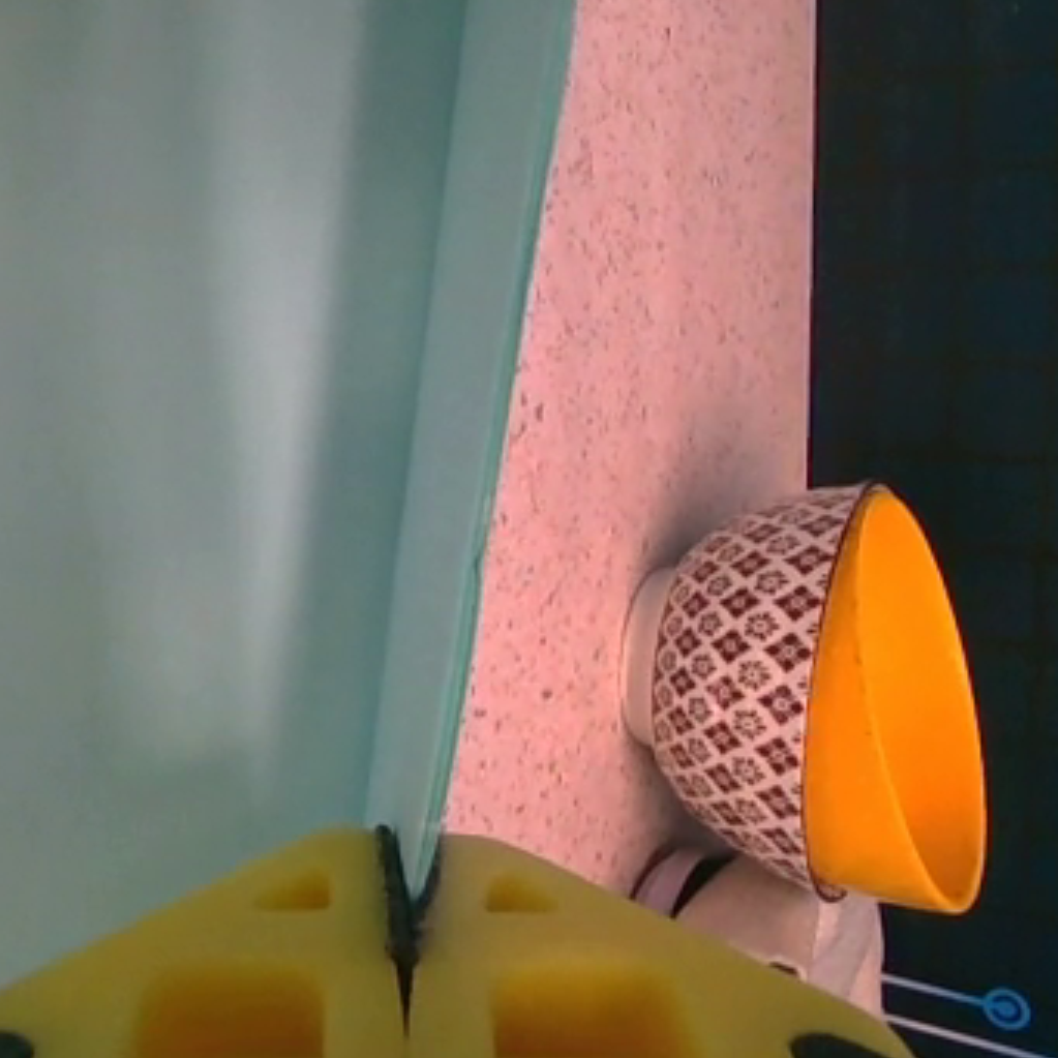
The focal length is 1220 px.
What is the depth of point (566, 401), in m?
0.309
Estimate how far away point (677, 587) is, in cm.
33.2
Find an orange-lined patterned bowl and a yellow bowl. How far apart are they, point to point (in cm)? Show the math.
Orange-lined patterned bowl: at (795, 677), depth ~ 29.2 cm
Yellow bowl: at (870, 802), depth ~ 28.5 cm
Gap in the image plane ~ 3.2 cm
Depth gap = 29.2 - 28.5 = 0.7 cm
Straight-line distance = sqrt(gap in the image plane**2 + depth gap**2) = sqrt(3.2**2 + 0.7**2) = 3.3 cm
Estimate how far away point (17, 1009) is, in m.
0.065
